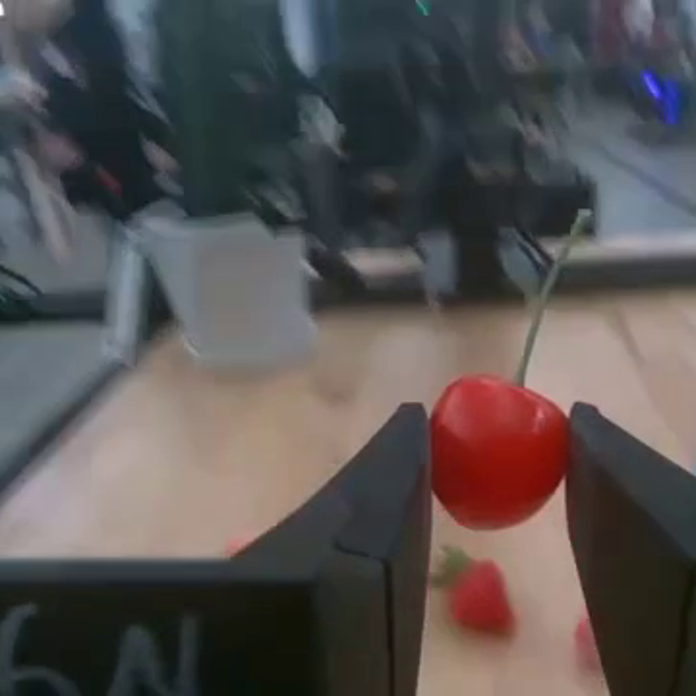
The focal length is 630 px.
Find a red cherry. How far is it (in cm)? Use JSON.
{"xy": [493, 451], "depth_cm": 9.8}
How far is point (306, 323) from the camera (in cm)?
61.7
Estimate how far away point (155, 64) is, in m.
0.510
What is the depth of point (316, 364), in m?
0.589
